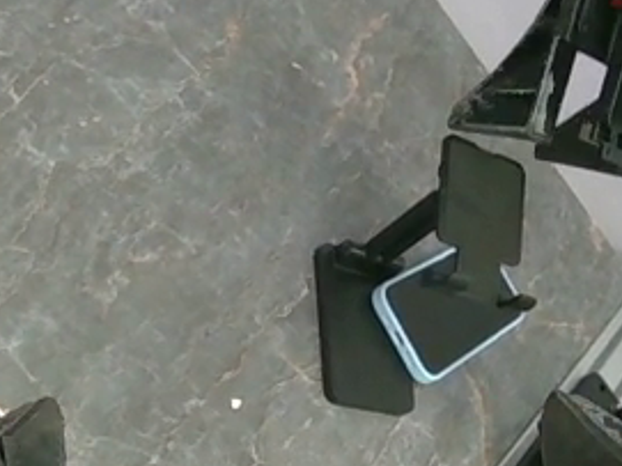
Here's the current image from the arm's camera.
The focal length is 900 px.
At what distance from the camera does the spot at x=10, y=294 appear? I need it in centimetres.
47.3
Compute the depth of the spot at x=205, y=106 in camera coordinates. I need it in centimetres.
62.2
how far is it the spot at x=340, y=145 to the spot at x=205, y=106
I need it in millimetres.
117
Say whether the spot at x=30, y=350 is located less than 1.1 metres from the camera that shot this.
yes
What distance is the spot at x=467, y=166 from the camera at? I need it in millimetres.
537
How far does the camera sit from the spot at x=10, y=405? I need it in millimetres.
445
